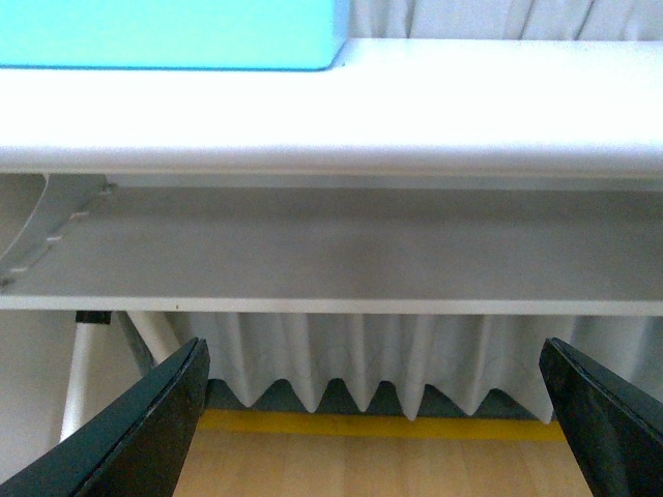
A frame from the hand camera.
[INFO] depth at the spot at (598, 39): 52.5cm
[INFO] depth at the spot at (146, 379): 8.2cm
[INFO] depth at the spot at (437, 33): 52.4cm
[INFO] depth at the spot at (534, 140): 20.1cm
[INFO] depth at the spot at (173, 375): 8.3cm
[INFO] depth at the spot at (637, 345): 76.1cm
